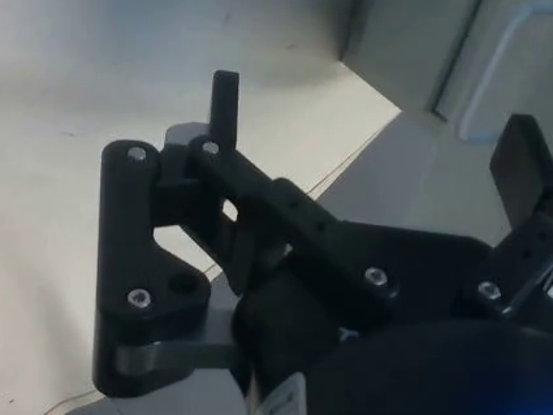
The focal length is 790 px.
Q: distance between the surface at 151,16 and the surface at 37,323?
10.3 inches
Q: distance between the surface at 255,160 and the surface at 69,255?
6.8 inches
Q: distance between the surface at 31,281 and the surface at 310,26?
10.9 inches
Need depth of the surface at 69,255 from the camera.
22.8 inches
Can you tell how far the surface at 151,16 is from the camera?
19.1 inches
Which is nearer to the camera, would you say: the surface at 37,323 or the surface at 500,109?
the surface at 500,109
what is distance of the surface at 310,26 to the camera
23.4 inches
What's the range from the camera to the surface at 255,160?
26.0 inches
